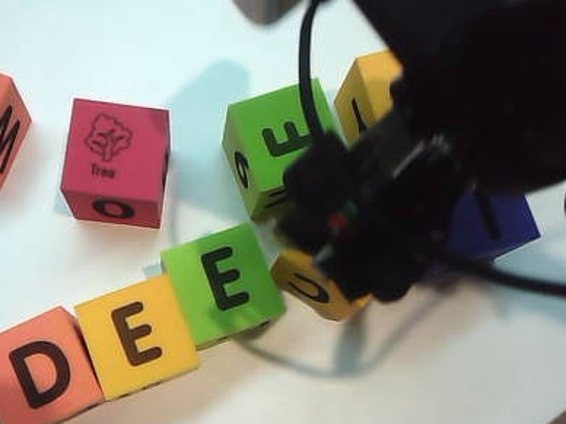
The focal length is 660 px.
Operator: Tell me the width of the pink Tree block in the real world.
Robot: ~5.2 centimetres
Operator: What's the distance from my viewpoint to the pink Tree block?
Robot: ~34.1 centimetres
